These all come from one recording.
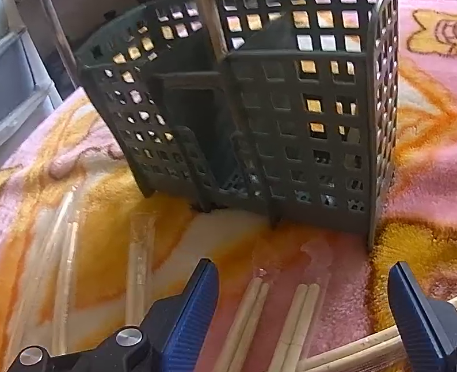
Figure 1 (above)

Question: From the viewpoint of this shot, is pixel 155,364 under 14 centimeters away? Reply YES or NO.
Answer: YES

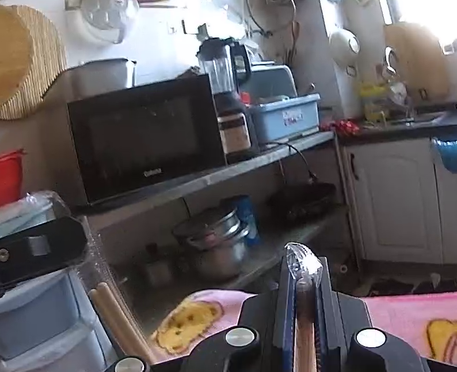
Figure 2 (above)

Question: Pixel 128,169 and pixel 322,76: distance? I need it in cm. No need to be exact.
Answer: 130 centimeters

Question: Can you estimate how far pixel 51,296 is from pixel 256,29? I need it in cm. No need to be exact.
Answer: 156 centimeters

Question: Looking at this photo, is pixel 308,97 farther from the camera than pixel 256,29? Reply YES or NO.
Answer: NO

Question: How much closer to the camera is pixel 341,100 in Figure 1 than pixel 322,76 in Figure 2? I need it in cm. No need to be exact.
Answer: 166 centimeters

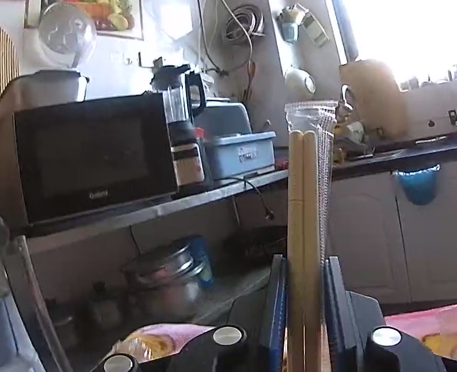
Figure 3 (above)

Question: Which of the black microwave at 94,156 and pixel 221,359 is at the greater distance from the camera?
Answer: the black microwave at 94,156

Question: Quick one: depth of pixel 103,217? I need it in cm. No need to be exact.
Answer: 81 centimeters

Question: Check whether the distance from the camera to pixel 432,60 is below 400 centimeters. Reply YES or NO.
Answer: YES

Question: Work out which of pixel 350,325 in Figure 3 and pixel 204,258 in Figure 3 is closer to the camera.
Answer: pixel 350,325 in Figure 3

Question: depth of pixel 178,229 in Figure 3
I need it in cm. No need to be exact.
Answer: 149 centimeters

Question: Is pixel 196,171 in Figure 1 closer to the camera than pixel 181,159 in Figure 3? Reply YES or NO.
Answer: YES

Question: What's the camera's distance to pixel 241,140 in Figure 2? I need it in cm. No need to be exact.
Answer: 118 centimeters

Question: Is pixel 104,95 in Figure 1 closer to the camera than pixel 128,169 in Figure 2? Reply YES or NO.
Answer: YES

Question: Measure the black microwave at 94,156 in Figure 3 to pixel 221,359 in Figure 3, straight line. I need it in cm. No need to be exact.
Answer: 79 centimeters

